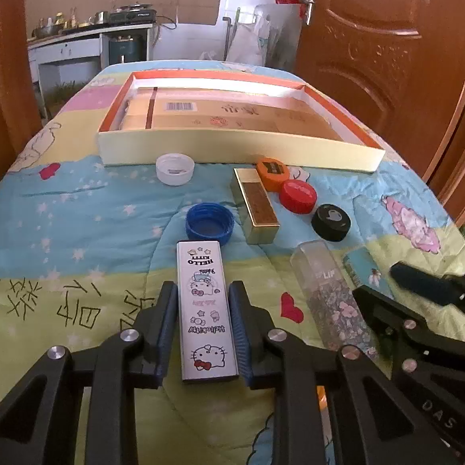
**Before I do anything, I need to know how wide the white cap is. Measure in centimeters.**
3 cm.

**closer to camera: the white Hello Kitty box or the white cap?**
The white Hello Kitty box.

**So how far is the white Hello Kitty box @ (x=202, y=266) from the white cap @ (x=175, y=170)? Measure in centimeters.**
10 cm.

